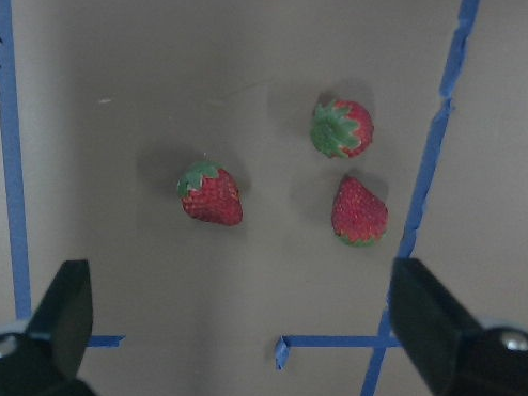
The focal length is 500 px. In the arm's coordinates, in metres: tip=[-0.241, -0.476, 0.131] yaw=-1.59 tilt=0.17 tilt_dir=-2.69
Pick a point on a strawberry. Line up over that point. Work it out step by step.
Strawberry: at (207, 190)
Spot straight below the gripper: (210, 141)
Offset right in the image ≈ -0.004 m
Offset up in the image ≈ -0.018 m
Image right, in the arm's axes = (cos(yaw), sin(yaw)) = (cos(-1.59), sin(-1.59)) = (-0.019, -1.000)
Image up, in the arm's axes = (-sin(yaw), cos(yaw)) = (1.000, -0.019)
Move = offset right × image right + offset up × image up = -0.004 × (-0.019, -1.000) + (-0.018) × (1.000, -0.019) = (-0.018, 0.004) m
Goal = tip + move = (-0.241, -0.476) + (-0.018, 0.004) = (-0.259, -0.472) m
Distance to move = √((-0.018)² + 0.004²) = 0.018 m
Lined up already (within 0.02 m)? 0.018 < 0.02, so yes
